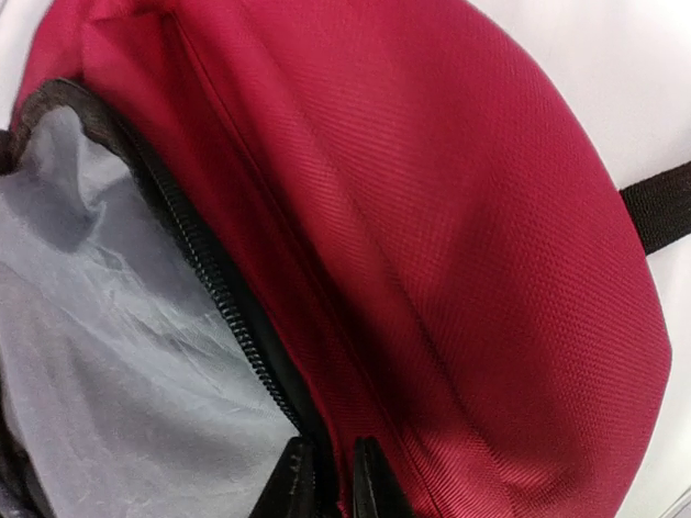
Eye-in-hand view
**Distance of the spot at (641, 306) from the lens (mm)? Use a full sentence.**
The spot at (641, 306) has a depth from the camera of 62mm.

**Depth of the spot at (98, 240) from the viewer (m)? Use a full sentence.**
The range from the camera to the spot at (98, 240) is 0.097m.

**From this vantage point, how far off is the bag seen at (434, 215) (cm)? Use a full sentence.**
Relative to the camera, the bag seen at (434, 215) sits at a depth of 6.9cm.

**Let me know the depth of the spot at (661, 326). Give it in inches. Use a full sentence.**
The distance from the camera to the spot at (661, 326) is 2.5in.

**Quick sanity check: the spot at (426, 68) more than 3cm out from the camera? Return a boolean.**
True

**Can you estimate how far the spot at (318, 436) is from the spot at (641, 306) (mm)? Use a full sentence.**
The actual distance between the spot at (641, 306) and the spot at (318, 436) is close to 78mm.

